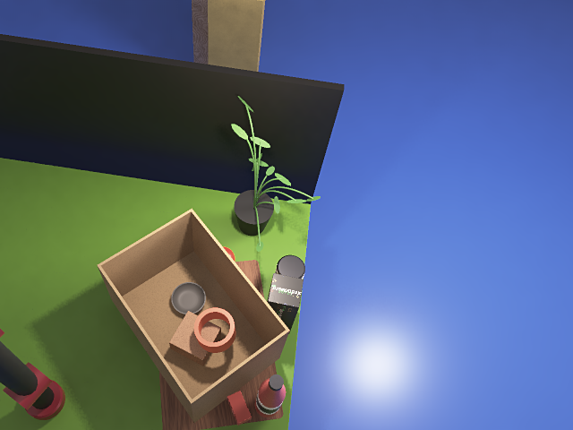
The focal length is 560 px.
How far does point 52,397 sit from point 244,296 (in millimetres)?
500

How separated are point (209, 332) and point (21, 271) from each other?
542 millimetres

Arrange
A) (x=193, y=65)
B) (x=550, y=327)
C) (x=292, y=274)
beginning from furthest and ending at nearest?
(x=550, y=327), (x=292, y=274), (x=193, y=65)

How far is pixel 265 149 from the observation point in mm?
1556

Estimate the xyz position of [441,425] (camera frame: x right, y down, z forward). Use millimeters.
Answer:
(583, 794, 2137)

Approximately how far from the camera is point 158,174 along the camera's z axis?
1.722 meters

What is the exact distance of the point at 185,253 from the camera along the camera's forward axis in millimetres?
1503

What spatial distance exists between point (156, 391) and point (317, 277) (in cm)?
115.4

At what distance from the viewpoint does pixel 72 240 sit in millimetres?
1506

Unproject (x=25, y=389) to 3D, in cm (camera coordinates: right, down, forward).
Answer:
(-52.3, 35.0, 108.8)

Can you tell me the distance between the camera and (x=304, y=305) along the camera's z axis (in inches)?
91.08

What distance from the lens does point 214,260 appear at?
1.403 meters

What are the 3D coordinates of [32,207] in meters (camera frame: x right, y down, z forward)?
(-0.721, -0.021, 1.543)

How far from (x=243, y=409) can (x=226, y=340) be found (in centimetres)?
16.9

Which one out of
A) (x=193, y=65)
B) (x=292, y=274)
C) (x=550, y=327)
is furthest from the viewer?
(x=550, y=327)

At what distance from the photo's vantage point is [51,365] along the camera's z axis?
1.334 metres

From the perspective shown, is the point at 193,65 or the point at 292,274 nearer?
the point at 193,65

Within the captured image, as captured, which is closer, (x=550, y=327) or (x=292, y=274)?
(x=292, y=274)

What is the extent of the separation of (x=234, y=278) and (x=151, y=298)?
0.850 ft

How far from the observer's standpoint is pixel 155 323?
1414 millimetres

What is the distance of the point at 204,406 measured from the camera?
4.052 feet

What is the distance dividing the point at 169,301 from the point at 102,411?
0.311 meters
